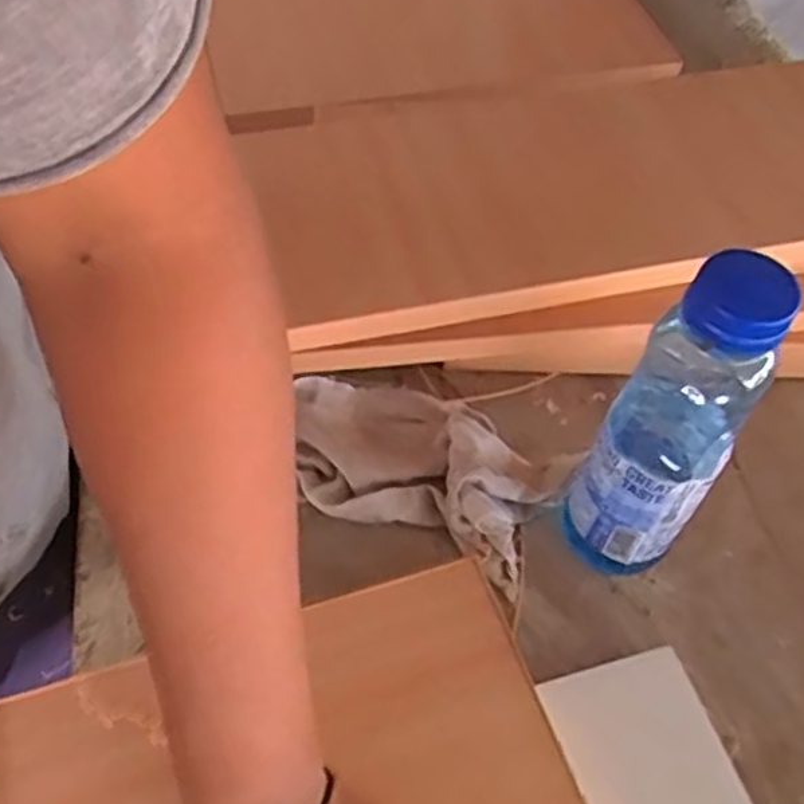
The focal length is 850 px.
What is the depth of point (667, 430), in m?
0.39
